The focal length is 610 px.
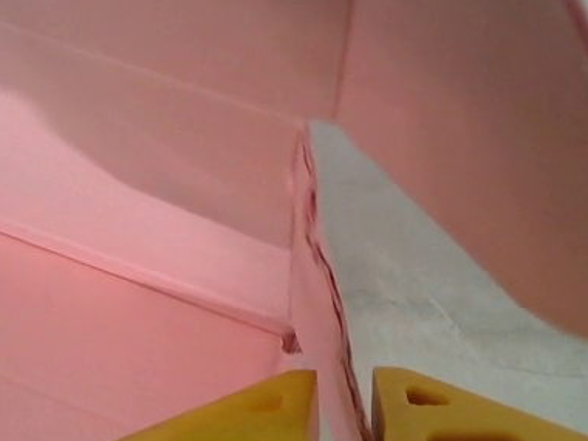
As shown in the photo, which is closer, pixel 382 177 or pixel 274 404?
pixel 274 404

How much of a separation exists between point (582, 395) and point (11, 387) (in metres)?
0.184

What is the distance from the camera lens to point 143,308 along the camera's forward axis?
8.03 inches

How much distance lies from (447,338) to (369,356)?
2.7cm

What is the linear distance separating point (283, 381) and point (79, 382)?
13.4 centimetres

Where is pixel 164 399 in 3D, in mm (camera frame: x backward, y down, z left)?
(-198, 56, 40)

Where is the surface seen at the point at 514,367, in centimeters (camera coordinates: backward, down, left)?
(-20.3, 4.9, -7.4)

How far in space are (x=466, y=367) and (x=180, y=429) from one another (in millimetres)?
149

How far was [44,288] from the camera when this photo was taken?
20.6cm

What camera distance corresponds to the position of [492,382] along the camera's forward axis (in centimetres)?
20.2

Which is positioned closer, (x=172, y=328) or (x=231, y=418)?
(x=231, y=418)

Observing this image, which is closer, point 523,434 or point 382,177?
point 523,434

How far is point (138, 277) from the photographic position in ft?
0.672

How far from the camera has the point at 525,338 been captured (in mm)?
204

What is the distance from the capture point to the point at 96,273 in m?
0.207

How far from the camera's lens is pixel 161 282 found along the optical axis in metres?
0.203

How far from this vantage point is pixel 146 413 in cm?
19.7

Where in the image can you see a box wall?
(79,33)
